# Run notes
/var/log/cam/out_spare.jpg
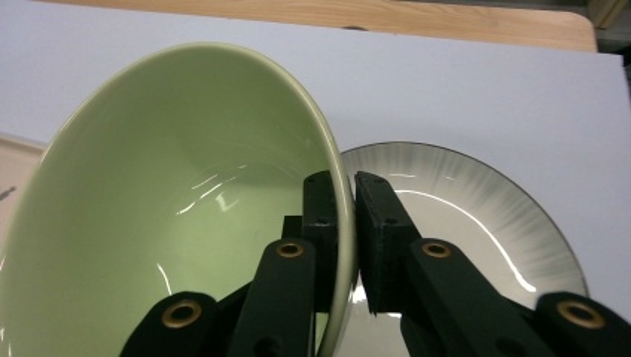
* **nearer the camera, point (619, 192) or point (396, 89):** Point (619, 192).
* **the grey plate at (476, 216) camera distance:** 207 millimeters.
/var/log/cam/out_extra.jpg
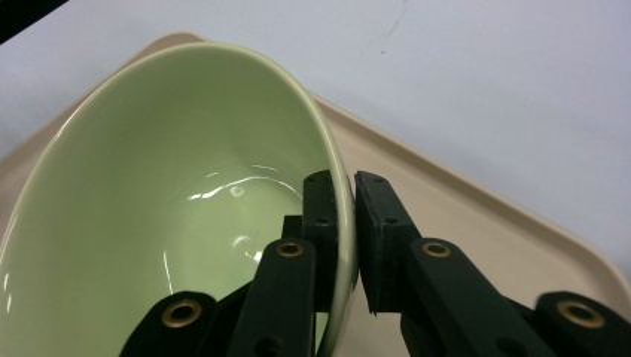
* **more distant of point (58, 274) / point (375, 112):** Point (375, 112).
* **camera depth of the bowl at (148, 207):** 130 millimeters.
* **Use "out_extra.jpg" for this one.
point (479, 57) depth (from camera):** 232 millimeters.
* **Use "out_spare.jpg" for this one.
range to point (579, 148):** 239 millimeters.
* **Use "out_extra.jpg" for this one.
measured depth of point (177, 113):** 110 millimeters.
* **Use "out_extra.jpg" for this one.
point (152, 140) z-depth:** 117 millimeters.
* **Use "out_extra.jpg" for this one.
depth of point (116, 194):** 119 millimeters.
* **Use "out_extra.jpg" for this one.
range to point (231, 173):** 136 millimeters.
